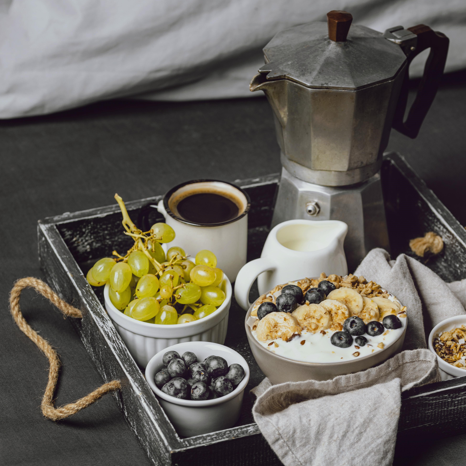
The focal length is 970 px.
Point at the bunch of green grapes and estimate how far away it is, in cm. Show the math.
Location: (159, 278)
Edges: (101, 258), (223, 300)
Size in pixels = √((223 - 101)² + (300 - 258)²) = 129 px
Real size ≈ 10.4 cm
Distance from the camera = focal length × real size / size in pixels = 970 × 10.4 / 129 = 78.2 cm
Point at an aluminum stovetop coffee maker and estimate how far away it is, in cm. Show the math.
Location: (343, 117)
Edges: (348, 268), (350, 14)
Size in pixels = √((350 - 348)² + (268 - 14)²) = 254 px
Real size ≈ 21.8 cm
Distance from the camera = focal length × real size / size in pixels = 970 × 21.8 / 254 = 83.3 cm
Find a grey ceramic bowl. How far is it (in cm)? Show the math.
Location: (312, 370)
Edges: (256, 361), (400, 349)
Size in pixels = √((400 - 256)² + (361 - 349)²) = 144 px
Real size ≈ 10.6 cm
Distance from the camera = focal length × real size / size in pixels = 970 × 10.6 / 144 = 71.4 cm
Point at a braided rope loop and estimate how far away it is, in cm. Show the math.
Location: (50, 351)
Edges: (23, 278), (77, 411)
Size in pixels = √((77 - 23)² + (411 - 278)²) = 144 px
Real size ≈ 11.9 cm
Distance from the camera = focal length × real size / size in pixels = 970 × 11.9 / 144 = 80.2 cm
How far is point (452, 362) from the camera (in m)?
0.762
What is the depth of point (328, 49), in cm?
80.9
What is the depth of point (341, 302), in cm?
73.4
